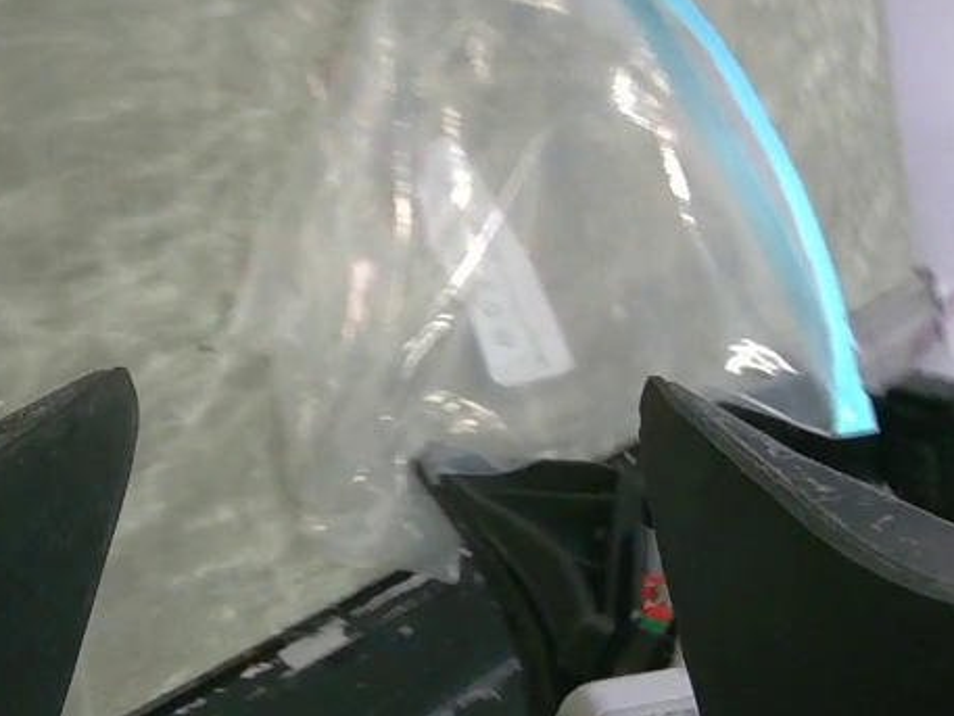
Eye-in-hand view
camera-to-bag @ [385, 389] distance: 0.39 meters.
